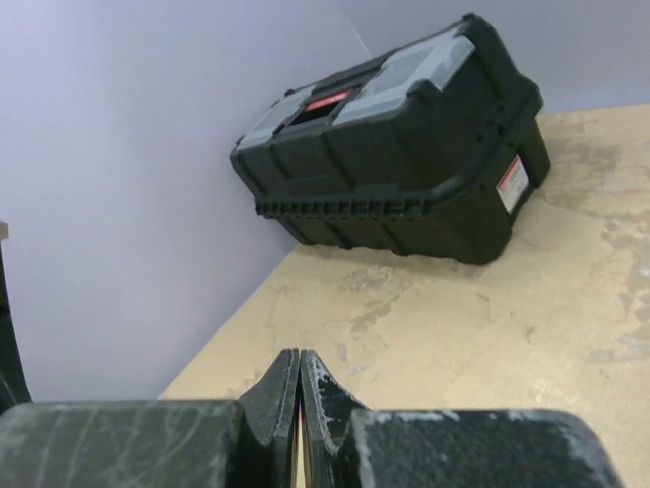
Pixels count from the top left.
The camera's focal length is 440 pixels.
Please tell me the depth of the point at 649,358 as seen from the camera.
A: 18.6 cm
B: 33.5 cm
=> B
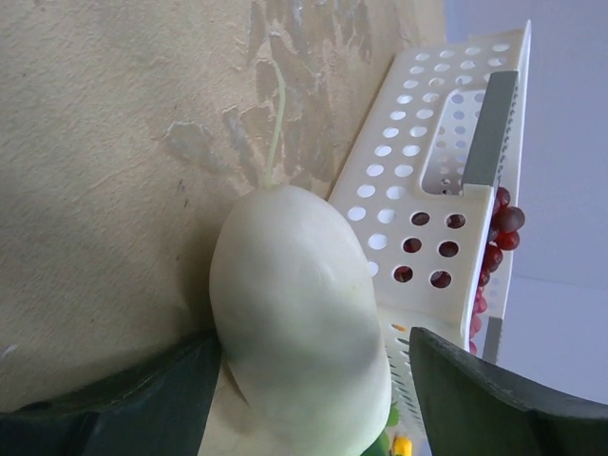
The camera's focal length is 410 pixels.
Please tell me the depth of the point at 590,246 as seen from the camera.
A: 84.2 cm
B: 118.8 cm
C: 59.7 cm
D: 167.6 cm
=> C
